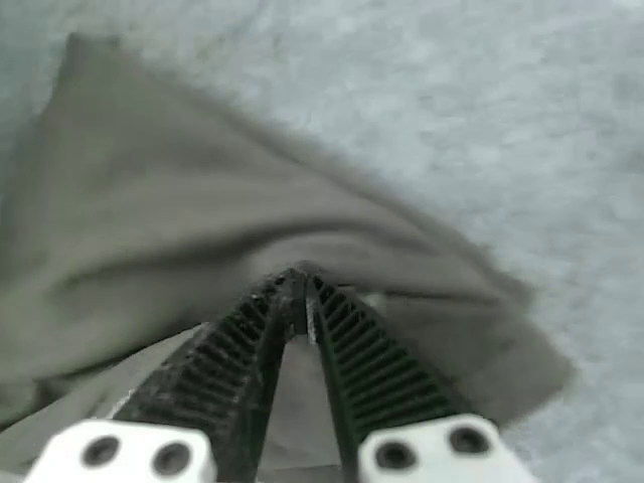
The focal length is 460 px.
* **d(the surface at x=306, y=224, the surface at x=265, y=70) (cm):** 5.4
* **the surface at x=495, y=64 depth estimate (cm):** 16.1
* **depth at the surface at x=306, y=224 (cm):** 16.3
